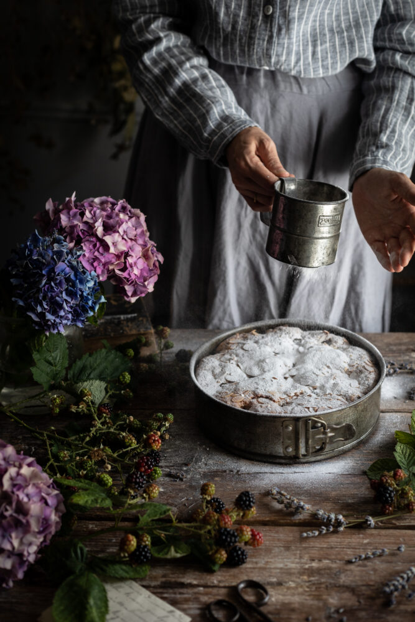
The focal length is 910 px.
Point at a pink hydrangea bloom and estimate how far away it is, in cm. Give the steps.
Location: (109, 241)
Edge pixels: (49, 199), (156, 279)
Apparent size = √((156 - 49)² + (279 - 199)²) = 134 px
Physical size ≈ 16.5 cm
Distance from the camera = focal length · physical size / apparent size = 910 · 16.5 / 134 = 112.1 cm
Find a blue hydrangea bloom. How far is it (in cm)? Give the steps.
Location: (53, 283)
Edge pixels: (24, 244), (83, 324)
Apparent size = √((83 - 24)² + (324 - 244)²) = 99 px
Physical size ≈ 11.6 cm
Distance from the camera = focal length · physical size / apparent size = 910 · 11.6 / 99 = 106.6 cm
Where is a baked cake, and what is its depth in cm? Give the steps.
Location: (287, 371)
Edge pixels: (196, 371), (378, 372)
Apparent size = √((378 - 196)² + (372 - 371)²) = 182 px
Physical size ≈ 23.2 cm
Distance from the camera = focal length · physical size / apparent size = 910 · 23.2 / 182 = 116.0 cm
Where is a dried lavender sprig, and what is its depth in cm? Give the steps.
Location: (368, 555)
Edge pixels: (346, 561), (387, 550)
Apparent size = √((387 - 346)² + (561 - 550)²) = 42 px
Physical size ≈ 4.4 cm
Distance from the camera = focal length · physical size / apparent size = 910 · 4.4 / 42 = 95.3 cm
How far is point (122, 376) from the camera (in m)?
1.184
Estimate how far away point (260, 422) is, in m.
1.055
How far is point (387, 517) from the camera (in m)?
1.000
